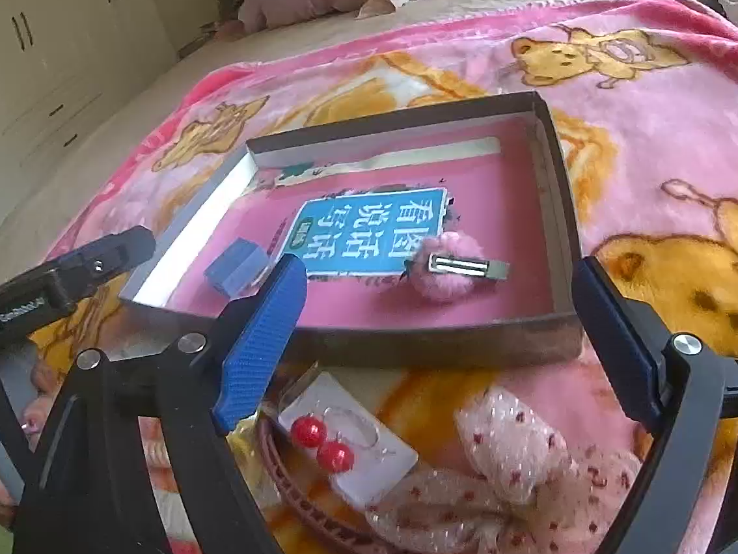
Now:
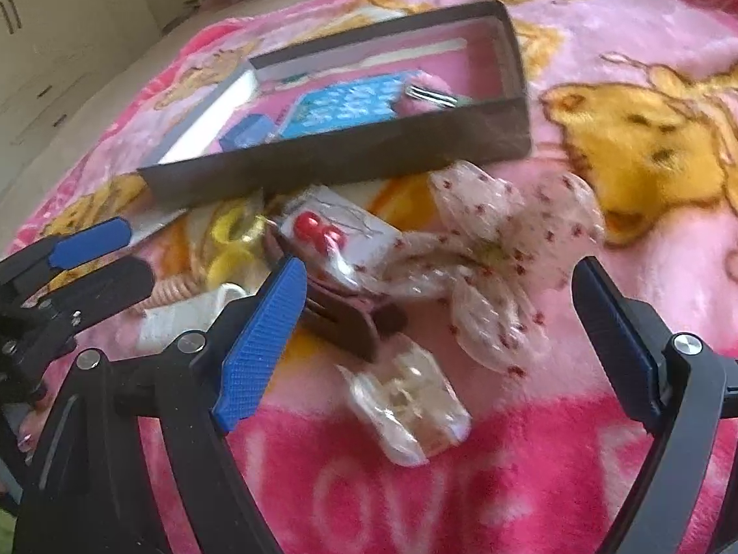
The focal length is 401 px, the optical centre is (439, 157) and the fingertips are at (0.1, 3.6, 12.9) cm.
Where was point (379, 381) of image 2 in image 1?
out of view
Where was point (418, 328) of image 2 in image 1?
out of view
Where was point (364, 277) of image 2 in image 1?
[375, 517]
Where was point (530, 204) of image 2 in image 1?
[575, 469]
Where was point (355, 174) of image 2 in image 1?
[365, 361]
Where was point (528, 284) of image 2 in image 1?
[561, 552]
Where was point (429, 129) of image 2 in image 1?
[459, 342]
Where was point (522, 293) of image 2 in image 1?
out of view
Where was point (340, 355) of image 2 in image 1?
out of view
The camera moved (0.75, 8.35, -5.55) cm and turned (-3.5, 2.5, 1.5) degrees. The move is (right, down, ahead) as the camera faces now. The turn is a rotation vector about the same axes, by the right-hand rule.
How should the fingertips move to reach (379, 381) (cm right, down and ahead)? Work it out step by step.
In image 1: out of view, so can't triangulate
Estimated depth ≈ 13.0 cm
Right of the camera ≈ -2.2 cm
Down from the camera ≈ 8.3 cm
From the fingertips = (right, down, depth) − fingertips = (-2.2, 8.3, 13.0) − (0.1, 3.6, 12.9) = (-2.3, 4.7, 0.1) cm
Between the fingers? no
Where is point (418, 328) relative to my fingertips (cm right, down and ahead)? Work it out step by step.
In image 1: out of view, so can't triangulate
Estimated depth ≈ 15.8 cm
Right of the camera ≈ -0.9 cm
Down from the camera ≈ 7.2 cm
From the fingertips = (right, down, depth) − fingertips = (-0.9, 7.2, 15.8) − (0.1, 3.6, 12.9) = (-1.0, 3.6, 2.9) cm
Between the fingers? no
